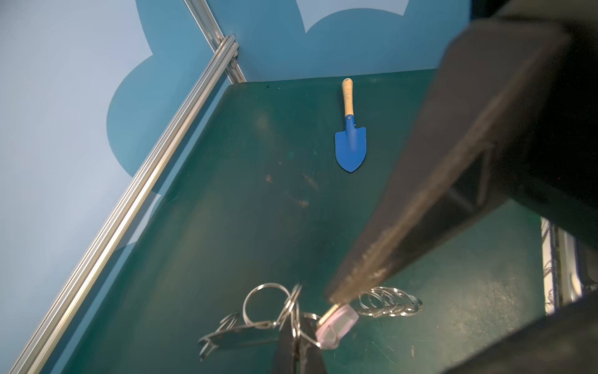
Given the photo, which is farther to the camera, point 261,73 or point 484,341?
point 261,73

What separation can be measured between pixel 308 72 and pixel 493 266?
550mm

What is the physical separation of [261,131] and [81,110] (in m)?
0.331

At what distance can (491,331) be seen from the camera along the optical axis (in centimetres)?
25.2

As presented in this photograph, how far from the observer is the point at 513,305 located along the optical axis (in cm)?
25.6

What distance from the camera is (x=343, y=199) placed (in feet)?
1.244

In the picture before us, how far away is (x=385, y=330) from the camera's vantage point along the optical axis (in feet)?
0.930

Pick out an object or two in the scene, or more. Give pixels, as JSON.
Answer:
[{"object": "keyring", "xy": [266, 325]}, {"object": "key", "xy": [336, 325]}]

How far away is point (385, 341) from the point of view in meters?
0.279

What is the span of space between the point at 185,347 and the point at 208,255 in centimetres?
14.6

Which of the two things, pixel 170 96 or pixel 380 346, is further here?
pixel 170 96

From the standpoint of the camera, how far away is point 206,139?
0.571 m

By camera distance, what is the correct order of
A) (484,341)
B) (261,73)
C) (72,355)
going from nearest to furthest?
(484,341) → (72,355) → (261,73)

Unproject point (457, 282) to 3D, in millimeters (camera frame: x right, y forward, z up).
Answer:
(220, 281, -92)

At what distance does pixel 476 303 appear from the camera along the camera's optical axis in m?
0.267

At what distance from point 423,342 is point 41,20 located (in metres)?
0.690

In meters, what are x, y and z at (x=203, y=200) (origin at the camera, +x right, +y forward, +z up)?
(-0.209, 0.483, 0.017)

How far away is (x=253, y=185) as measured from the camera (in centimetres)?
45.5
